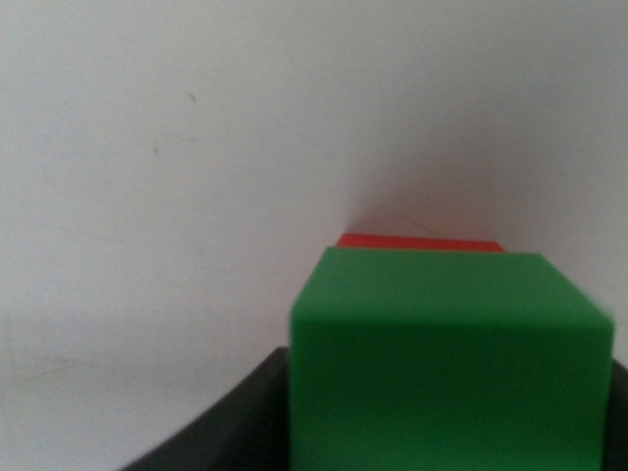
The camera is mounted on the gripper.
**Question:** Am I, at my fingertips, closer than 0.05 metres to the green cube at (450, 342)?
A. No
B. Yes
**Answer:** B.

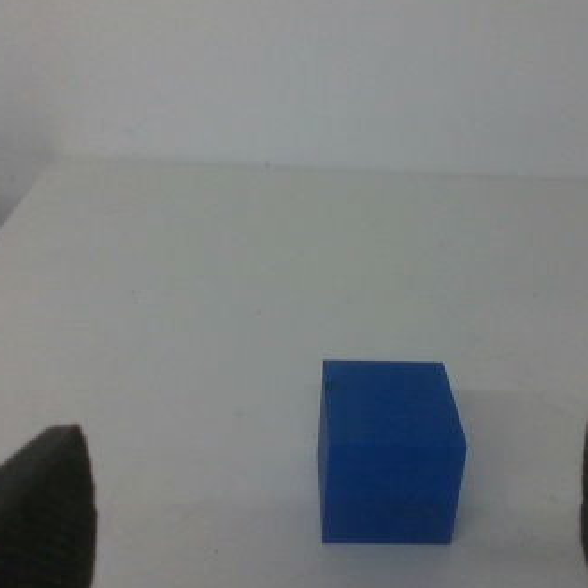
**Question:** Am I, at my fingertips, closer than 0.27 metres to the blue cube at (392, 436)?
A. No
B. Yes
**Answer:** B.

